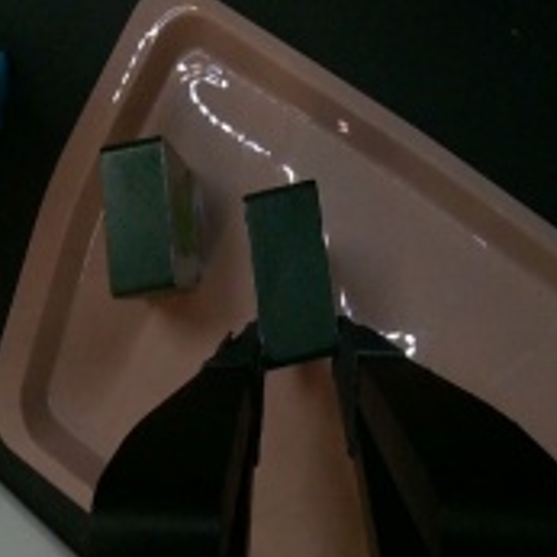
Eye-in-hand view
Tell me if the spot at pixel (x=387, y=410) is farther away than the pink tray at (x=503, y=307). no
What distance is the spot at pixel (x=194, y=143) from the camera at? 7.4 in
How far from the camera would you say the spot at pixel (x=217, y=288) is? 7.4 in
